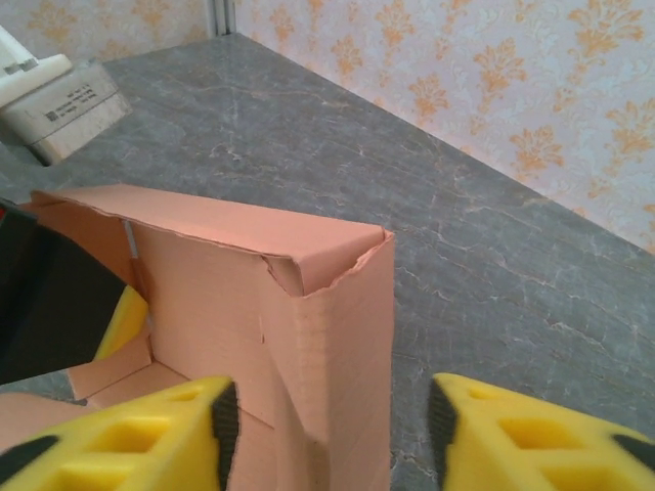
Right now, the salmon-orange shallow cardboard box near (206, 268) is 9.8 cm from the gripper tips.
